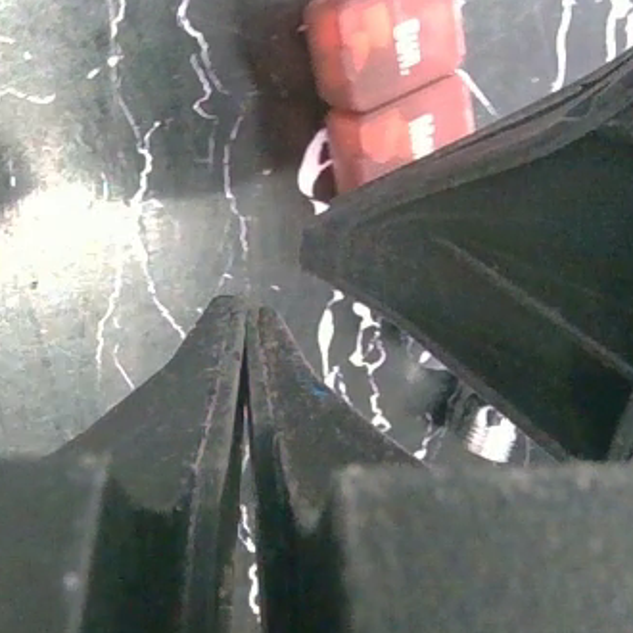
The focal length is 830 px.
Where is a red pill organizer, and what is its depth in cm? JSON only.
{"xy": [386, 23], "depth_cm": 20.4}
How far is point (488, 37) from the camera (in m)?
0.255
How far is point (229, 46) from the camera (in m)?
0.206
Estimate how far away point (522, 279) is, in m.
0.152
